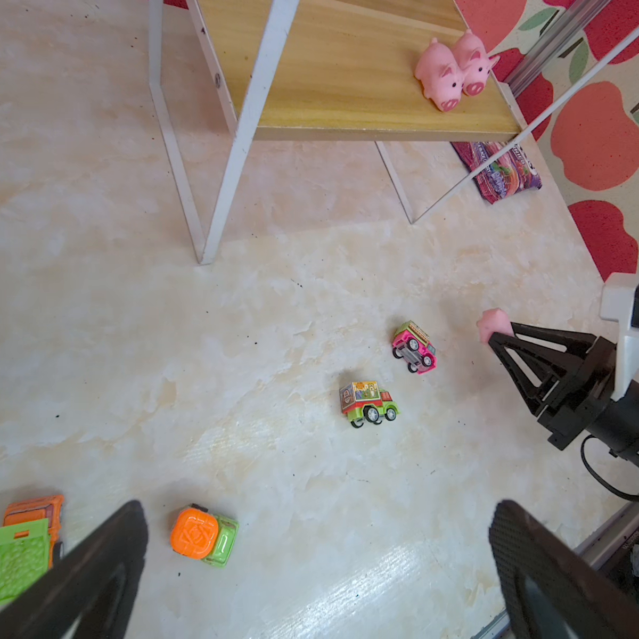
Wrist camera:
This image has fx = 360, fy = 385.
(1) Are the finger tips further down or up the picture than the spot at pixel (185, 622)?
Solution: up
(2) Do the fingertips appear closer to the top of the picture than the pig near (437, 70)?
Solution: no
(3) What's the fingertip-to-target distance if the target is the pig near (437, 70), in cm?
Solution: 31.0 cm
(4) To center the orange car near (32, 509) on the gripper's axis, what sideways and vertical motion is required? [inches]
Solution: left 6.9 in, then down 4.4 in
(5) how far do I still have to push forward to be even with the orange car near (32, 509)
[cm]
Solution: 8.7 cm
